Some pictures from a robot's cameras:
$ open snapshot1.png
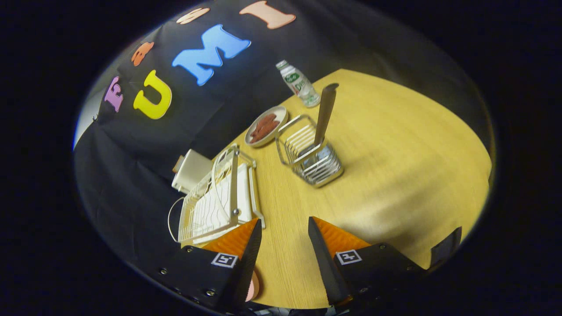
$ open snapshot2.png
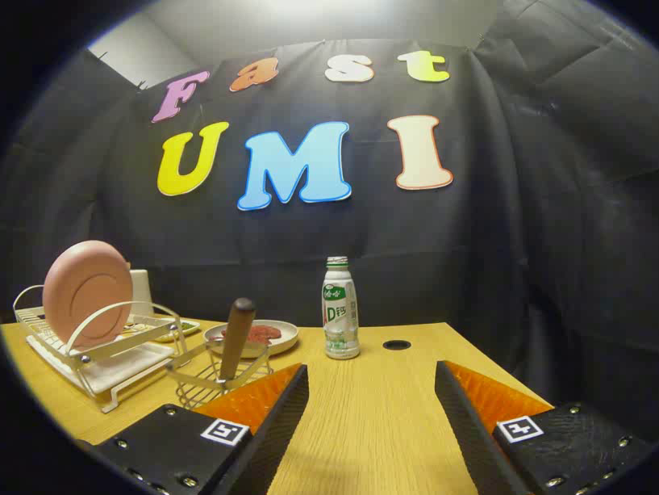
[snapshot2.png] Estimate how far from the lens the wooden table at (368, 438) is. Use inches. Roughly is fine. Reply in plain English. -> The distance between the lens and the wooden table at (368, 438) is 7 inches.
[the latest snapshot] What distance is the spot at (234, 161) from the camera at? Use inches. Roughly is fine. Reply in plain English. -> The camera sees the spot at (234, 161) at a depth of 32 inches.
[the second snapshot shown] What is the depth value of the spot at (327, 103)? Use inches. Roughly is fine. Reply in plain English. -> Along the camera's viewing axis, the spot at (327, 103) is 30 inches out.
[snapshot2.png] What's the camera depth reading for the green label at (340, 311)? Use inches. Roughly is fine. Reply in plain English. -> By my estimate, the green label at (340, 311) is 16 inches from the camera.
